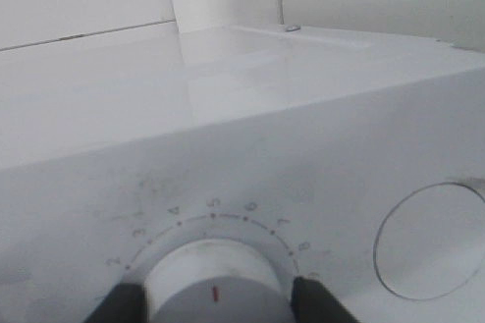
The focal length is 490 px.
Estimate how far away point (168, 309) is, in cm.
10.5
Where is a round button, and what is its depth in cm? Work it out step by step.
Location: (432, 242)
Opposite edges: (387, 288), (480, 194)
Apparent size = √((480 − 387)² + (288 − 194)²) = 132 px
True size ≈ 3.6 cm
Depth = focal length × true size ÷ apparent size = 490 × 3.6 ÷ 132 = 13.4 cm
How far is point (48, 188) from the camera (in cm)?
11.0
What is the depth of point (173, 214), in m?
0.118
